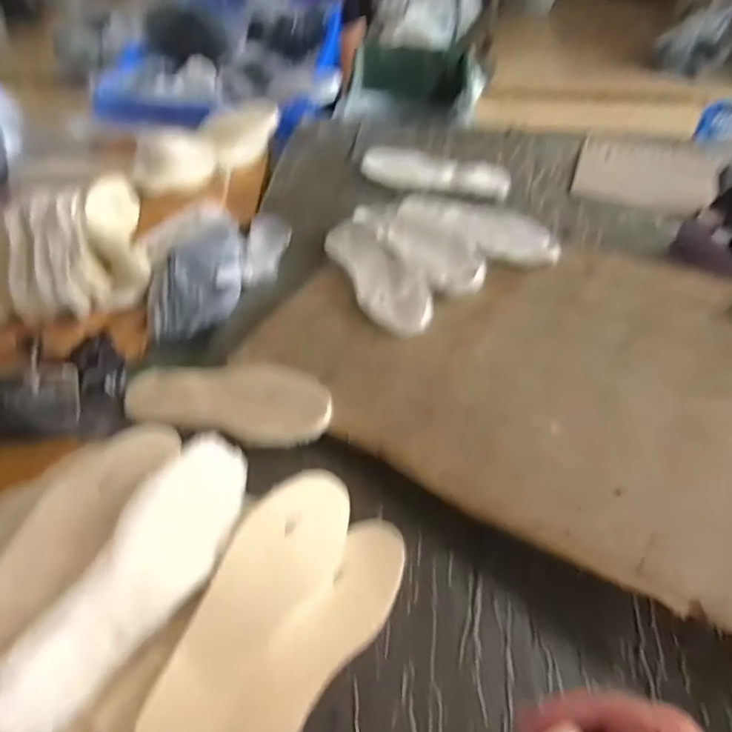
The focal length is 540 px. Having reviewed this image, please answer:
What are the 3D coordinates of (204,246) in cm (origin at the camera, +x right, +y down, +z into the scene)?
(-23.7, -17.6, 79.9)

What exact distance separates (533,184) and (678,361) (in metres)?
0.505

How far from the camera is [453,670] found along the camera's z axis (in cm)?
53.3

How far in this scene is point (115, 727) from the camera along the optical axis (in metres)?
0.439

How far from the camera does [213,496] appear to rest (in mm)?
514

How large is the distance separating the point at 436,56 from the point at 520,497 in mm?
1434

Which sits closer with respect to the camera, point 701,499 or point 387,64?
point 701,499

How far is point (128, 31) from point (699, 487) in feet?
5.141

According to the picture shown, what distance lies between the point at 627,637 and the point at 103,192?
0.925 meters

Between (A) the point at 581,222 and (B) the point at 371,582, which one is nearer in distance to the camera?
(B) the point at 371,582

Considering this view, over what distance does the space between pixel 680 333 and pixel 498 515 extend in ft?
1.111

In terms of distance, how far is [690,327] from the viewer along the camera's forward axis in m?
0.676

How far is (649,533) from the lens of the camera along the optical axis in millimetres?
532

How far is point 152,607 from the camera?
1.498ft

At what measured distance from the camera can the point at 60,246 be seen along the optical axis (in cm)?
75.5

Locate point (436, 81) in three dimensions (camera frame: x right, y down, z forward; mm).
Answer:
(206, -839, 1601)

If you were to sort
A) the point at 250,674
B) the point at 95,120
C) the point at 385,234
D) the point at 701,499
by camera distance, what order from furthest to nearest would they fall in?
the point at 95,120 > the point at 385,234 > the point at 701,499 > the point at 250,674

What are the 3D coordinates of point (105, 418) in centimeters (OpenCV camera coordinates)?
(-33.9, 6.8, 70.8)

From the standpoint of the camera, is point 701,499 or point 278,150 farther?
point 278,150

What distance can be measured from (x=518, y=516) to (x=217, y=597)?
30.6 cm

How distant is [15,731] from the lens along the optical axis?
38.0cm

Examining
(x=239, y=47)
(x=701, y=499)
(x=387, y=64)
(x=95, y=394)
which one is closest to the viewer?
(x=701, y=499)

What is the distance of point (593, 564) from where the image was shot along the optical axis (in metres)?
0.520
